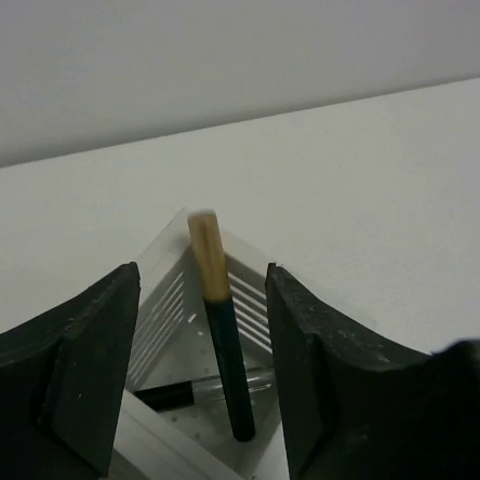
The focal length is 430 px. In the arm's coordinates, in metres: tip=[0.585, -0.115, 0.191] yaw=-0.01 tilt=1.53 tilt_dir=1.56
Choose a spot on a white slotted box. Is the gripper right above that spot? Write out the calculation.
White slotted box: at (187, 442)
Where the gripper would land: (203, 388)
Error right in the image ≈ -0.005 m
Error up in the image ≈ -0.046 m
Image right, in the arm's axes = (cos(yaw), sin(yaw)) = (cos(-0.01), sin(-0.01)) = (1.000, -0.010)
Image up, in the arm's axes = (-sin(yaw), cos(yaw)) = (0.010, 1.000)
Move = error right · image right + error up · image up = -0.005 · (1.000, -0.010) + (-0.046) · (0.010, 1.000) = (-0.005, -0.046) m
Goal = tip + move = (0.585, -0.115) + (-0.005, -0.046) = (0.580, -0.161) m
Distance to move = √((-0.005)² + (-0.046)²) = 0.046 m
Lined up (within 0.02 m)? 0.046 ≥ 0.02, so no
